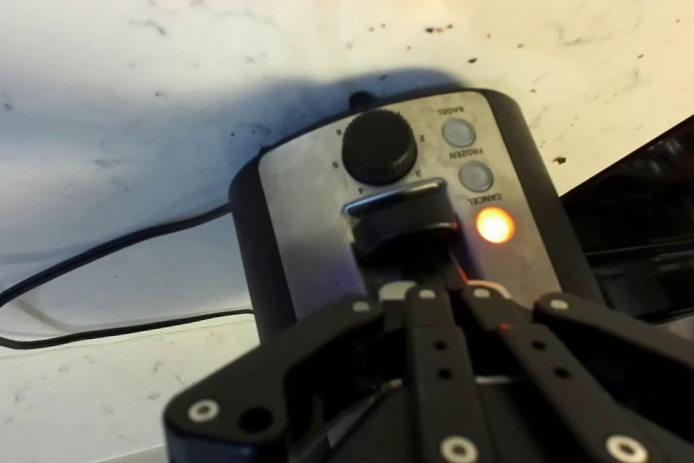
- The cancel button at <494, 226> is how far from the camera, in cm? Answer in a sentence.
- From where the picture was taken, the cancel button at <494, 226> is about 16 cm away.
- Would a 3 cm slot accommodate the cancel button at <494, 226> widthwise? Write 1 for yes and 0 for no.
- 1
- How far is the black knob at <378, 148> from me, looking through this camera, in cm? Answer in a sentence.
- From the lens, the black knob at <378, 148> is about 15 cm away.
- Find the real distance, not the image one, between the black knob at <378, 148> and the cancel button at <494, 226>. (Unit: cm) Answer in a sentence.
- From the black knob at <378, 148> to the cancel button at <494, 226> it is 5 cm.
